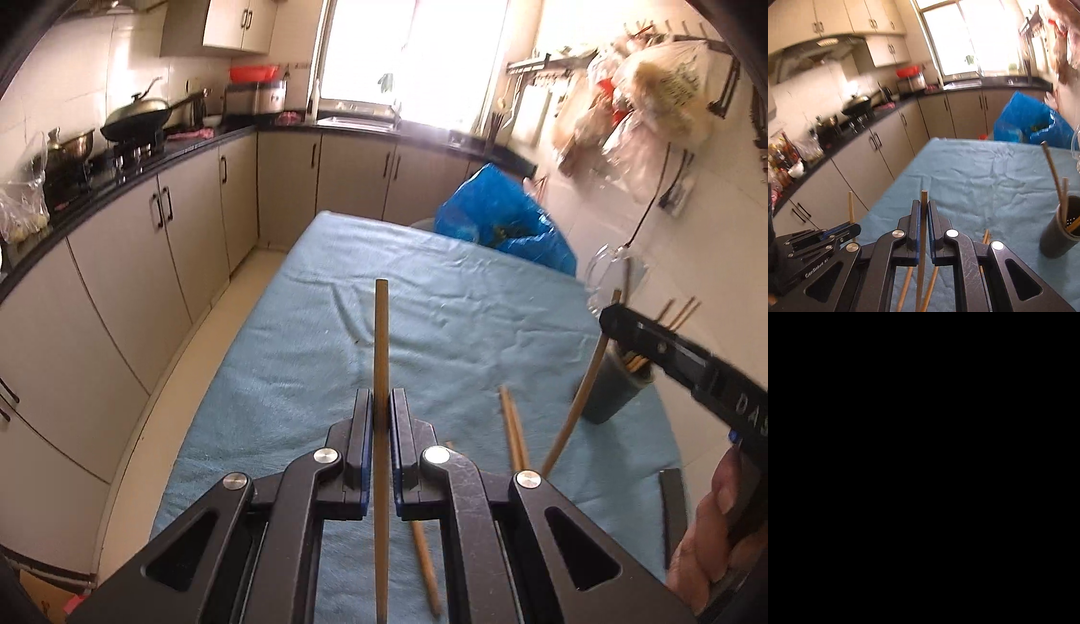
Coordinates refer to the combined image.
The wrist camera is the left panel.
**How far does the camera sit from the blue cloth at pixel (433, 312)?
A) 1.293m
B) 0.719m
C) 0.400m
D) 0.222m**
C

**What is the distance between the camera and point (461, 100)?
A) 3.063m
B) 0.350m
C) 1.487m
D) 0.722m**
C

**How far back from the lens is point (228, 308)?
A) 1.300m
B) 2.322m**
A

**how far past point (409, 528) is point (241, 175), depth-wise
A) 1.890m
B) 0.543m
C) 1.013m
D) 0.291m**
C

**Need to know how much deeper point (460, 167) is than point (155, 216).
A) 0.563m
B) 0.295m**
A

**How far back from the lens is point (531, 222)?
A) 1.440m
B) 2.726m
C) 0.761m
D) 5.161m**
C

